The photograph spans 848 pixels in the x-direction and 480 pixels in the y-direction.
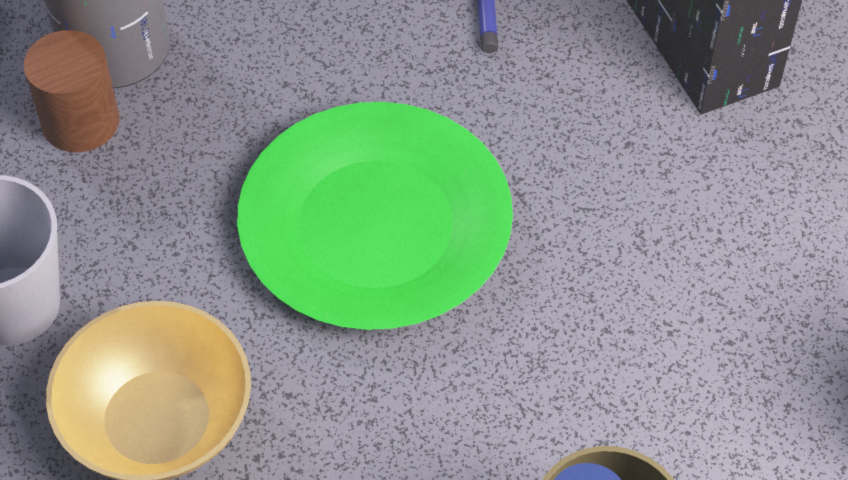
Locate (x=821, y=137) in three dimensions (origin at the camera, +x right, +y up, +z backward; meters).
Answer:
(0.255, 0.066, -1.161)

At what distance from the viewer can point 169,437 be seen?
3.409 ft

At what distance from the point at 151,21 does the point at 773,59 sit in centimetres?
39.7

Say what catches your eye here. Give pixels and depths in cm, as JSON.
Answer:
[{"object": "bowl", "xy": [148, 391], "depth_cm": 105.6}, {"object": "plate", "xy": [375, 215], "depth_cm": 112.4}]

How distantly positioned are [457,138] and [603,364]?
178mm

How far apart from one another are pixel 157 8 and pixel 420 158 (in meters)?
0.19

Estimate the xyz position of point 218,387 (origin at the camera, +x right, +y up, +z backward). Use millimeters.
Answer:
(-119, -86, -1048)

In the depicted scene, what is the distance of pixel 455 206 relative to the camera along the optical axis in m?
1.12

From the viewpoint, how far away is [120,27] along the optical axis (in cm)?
113.3

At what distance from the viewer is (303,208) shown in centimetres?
112.7

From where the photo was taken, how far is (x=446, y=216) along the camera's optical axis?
1123mm

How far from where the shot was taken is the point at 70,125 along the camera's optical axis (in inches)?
44.57

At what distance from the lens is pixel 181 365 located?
3.481 ft

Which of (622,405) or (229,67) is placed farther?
(229,67)

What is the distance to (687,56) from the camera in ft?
3.80

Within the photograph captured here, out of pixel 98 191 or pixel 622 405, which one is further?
pixel 98 191

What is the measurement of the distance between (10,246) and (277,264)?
0.16m
